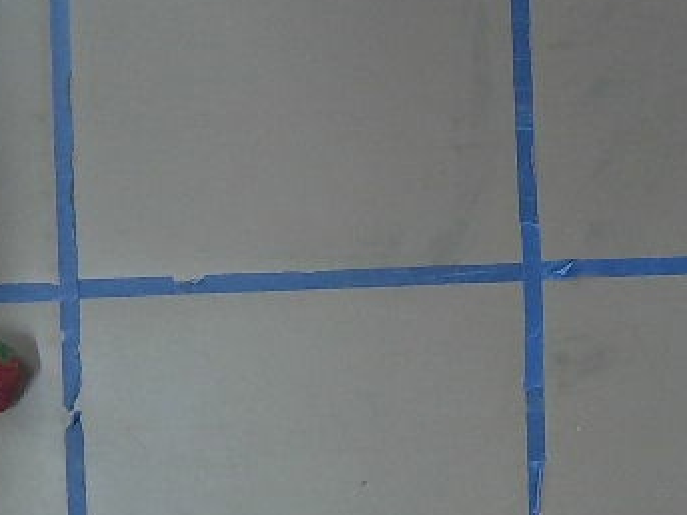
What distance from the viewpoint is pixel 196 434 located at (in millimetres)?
496

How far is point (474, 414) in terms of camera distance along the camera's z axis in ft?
1.587

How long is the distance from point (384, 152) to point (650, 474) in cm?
22.1

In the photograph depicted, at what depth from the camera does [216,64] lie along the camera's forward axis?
0.500m

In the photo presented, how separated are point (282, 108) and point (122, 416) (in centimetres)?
18.1

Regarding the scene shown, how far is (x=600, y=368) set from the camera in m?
0.478

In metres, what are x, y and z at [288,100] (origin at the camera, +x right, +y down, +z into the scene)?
(-0.028, -0.082, 0.496)

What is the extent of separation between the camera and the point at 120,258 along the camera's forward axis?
502 mm

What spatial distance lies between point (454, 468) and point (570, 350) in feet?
0.288

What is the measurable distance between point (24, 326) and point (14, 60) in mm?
138

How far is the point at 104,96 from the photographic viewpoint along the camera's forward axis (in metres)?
0.504

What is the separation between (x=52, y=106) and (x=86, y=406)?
0.514 ft

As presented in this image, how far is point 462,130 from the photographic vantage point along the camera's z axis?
19.21 inches

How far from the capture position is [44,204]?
505 mm

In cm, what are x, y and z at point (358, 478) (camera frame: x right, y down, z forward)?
(0.8, 11.7, 48.8)

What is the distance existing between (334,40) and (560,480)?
260mm

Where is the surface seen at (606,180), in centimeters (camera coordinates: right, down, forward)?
(13.8, -4.1, 48.1)

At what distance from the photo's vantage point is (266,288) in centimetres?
49.5
